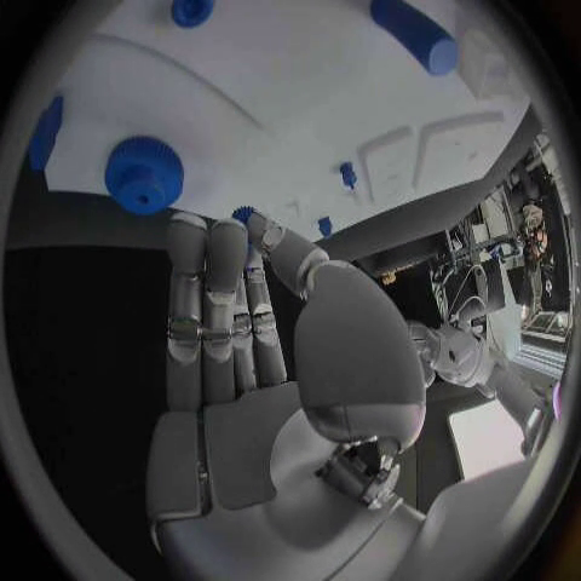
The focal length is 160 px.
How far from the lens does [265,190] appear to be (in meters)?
0.152

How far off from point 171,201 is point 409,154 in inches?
8.69

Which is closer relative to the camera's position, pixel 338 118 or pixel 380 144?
pixel 338 118

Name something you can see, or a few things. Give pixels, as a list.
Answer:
- blue gear (143, 177)

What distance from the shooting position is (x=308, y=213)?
21.6 centimetres

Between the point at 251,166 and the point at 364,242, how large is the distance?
0.410 meters

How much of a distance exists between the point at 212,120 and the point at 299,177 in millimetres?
92

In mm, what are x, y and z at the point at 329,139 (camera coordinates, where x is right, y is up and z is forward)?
(34, 94, 105)

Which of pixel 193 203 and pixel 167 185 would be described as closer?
pixel 167 185

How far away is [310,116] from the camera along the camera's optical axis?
0.085 m

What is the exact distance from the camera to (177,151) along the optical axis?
8.2 cm

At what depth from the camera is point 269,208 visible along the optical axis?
0.185m

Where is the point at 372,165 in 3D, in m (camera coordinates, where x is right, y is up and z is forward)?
(0.083, 0.096, 0.128)

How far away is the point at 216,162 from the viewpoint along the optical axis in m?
0.104

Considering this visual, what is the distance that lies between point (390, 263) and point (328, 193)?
1.307 metres

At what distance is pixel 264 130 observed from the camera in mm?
89

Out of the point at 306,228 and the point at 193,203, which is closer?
the point at 193,203

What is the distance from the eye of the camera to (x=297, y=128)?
0.306 ft
